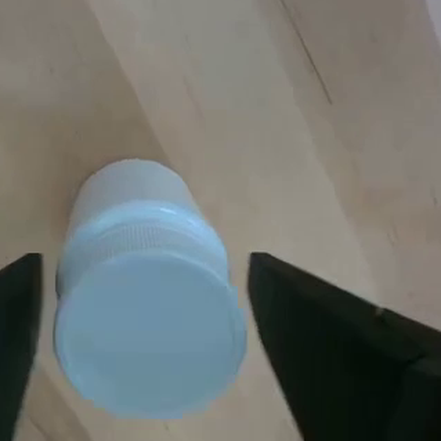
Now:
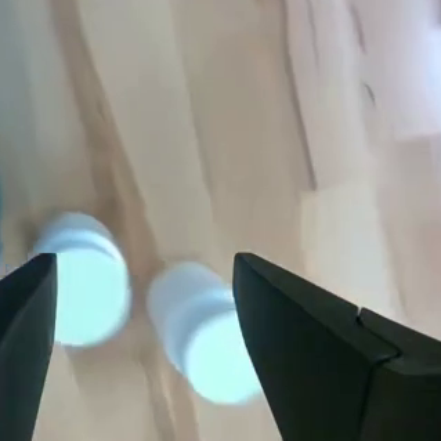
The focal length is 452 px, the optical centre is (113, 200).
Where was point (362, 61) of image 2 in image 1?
out of view
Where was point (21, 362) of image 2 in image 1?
on the gripper
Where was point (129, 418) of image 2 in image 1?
out of view
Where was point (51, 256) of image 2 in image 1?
on the gripper
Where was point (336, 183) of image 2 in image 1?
out of view
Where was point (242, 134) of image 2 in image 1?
out of view
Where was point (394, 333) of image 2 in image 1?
on the gripper
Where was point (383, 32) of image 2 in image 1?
out of view
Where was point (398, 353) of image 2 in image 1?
on the gripper
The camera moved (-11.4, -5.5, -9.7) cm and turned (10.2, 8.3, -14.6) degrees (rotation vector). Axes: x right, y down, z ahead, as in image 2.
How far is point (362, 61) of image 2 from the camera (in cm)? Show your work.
In image 1: out of view, so can't triangulate
Depth by eye ≈ 23.2 cm
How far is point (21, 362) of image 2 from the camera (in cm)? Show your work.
In image 1: it moves with the camera, so can't triangulate
Depth by eye ≈ 7.7 cm
